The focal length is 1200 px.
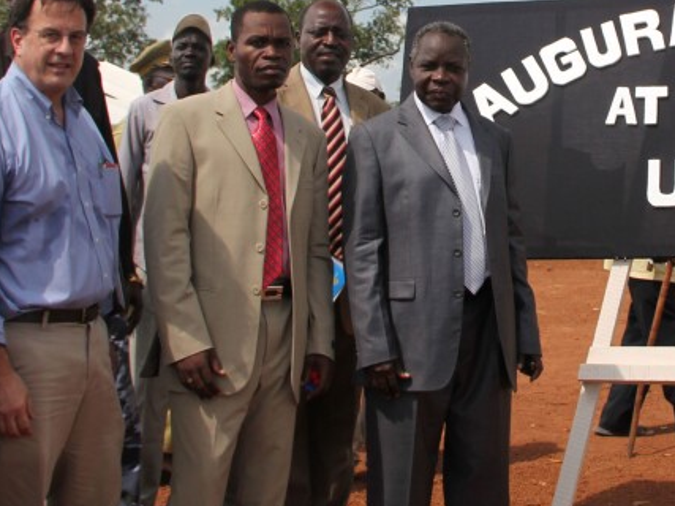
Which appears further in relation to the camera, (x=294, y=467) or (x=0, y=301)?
(x=294, y=467)

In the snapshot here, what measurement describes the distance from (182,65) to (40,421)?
9.04 ft

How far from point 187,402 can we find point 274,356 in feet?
1.02

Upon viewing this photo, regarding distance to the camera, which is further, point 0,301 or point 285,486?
point 285,486

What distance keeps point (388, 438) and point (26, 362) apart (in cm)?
138

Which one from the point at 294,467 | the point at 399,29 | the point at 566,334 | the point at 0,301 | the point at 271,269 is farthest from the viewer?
the point at 399,29

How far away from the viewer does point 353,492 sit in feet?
20.5

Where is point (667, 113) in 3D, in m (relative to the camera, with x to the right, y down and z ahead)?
(1.35, -0.57, 4.80)

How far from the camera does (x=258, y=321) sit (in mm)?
3913

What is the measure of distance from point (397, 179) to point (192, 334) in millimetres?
911

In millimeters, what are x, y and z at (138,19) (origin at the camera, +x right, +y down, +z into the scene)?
(-7046, -8274, 42824)

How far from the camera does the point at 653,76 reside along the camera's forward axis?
4826 millimetres

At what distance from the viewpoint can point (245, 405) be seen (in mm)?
3953

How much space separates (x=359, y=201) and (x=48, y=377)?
4.23 feet

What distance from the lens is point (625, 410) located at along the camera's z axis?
7.12 metres

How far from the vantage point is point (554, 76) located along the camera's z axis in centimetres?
494

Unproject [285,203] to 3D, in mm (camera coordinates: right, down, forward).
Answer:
(-172, -167, 4032)

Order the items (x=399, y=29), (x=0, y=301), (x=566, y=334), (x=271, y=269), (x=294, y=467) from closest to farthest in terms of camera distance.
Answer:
1. (x=0, y=301)
2. (x=271, y=269)
3. (x=294, y=467)
4. (x=566, y=334)
5. (x=399, y=29)

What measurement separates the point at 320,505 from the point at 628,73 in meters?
2.14

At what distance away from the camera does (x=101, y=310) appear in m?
3.61

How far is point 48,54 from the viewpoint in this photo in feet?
11.3

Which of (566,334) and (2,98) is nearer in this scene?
(2,98)

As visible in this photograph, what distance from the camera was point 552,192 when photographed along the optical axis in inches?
194
